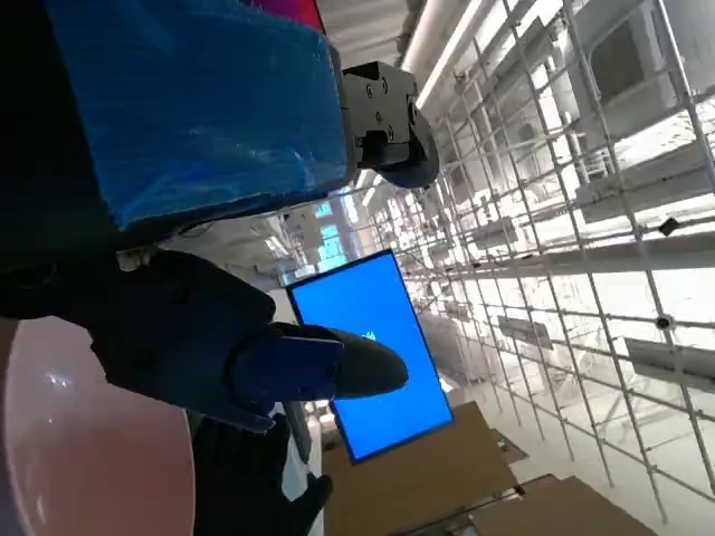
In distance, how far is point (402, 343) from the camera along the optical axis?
1377mm

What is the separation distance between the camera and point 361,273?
1394 mm

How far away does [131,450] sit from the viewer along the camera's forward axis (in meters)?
0.320

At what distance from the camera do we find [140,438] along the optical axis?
12.86 inches

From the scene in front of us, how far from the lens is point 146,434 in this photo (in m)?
0.330

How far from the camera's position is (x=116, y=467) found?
1.017 feet

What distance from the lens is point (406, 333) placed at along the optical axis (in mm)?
1383

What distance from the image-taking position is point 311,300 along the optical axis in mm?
1360
